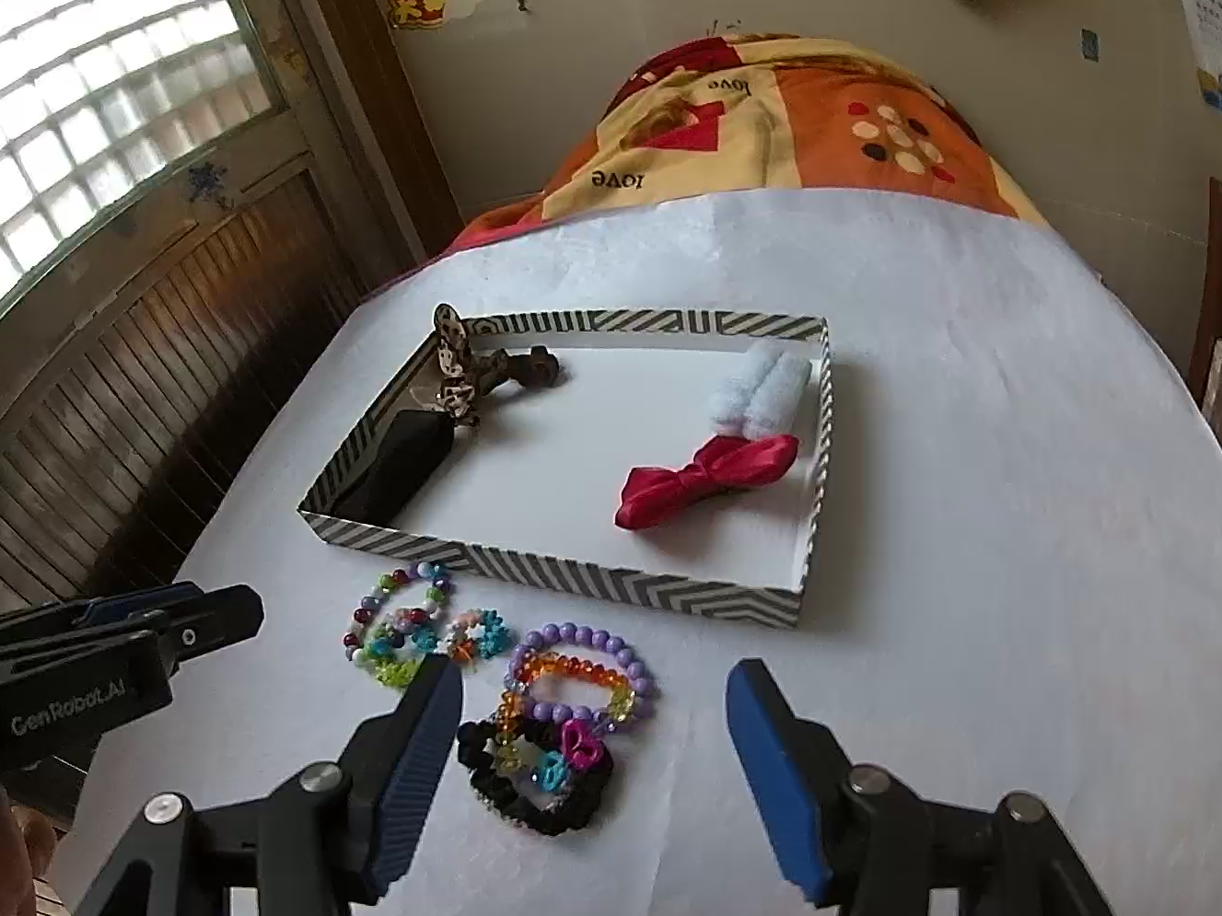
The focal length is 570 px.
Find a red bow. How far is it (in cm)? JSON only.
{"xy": [724, 464], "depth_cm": 30.5}
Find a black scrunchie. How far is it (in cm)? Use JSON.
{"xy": [576, 809], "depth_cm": 22.3}
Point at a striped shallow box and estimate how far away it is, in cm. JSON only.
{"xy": [678, 593], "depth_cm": 26.7}
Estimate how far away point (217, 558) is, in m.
0.407
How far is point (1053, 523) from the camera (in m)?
0.253
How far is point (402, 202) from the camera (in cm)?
75.2
